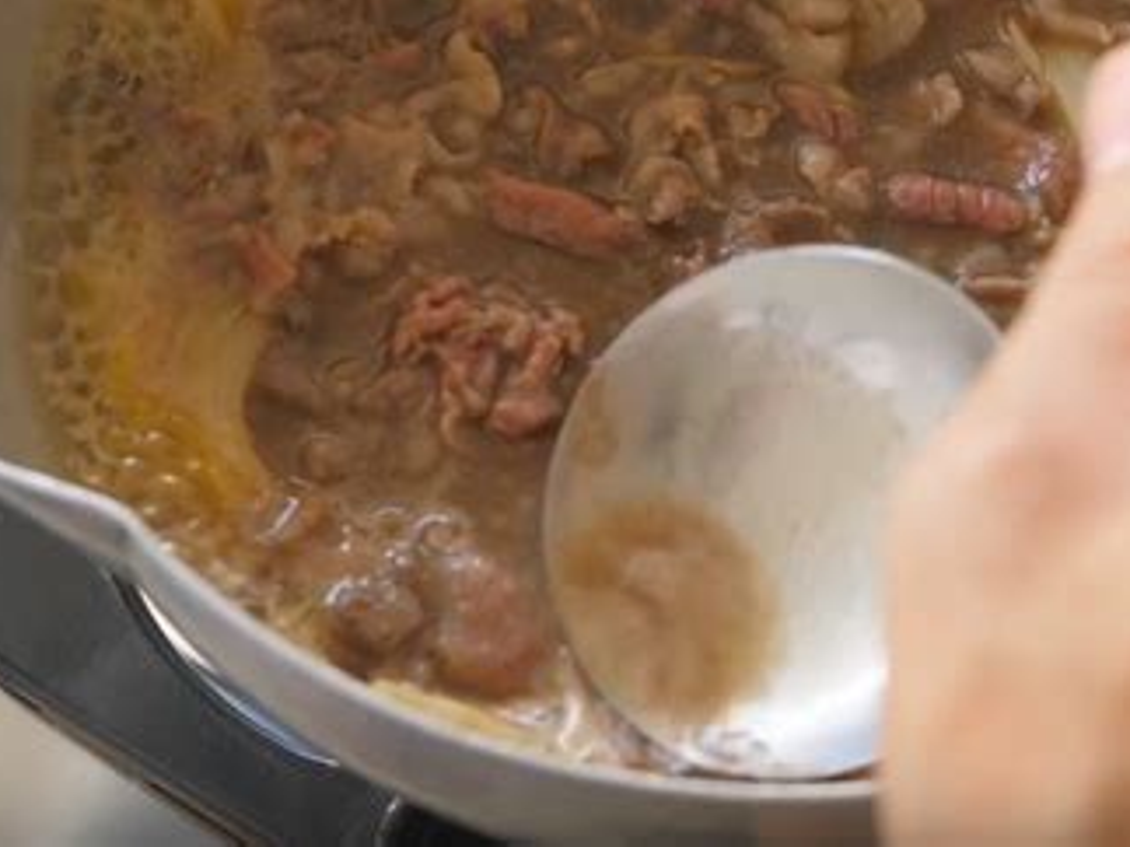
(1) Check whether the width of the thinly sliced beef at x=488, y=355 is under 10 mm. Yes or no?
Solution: No
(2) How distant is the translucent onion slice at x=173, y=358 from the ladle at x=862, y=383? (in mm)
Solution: About 129 mm
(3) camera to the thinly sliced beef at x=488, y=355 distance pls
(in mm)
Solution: About 612 mm
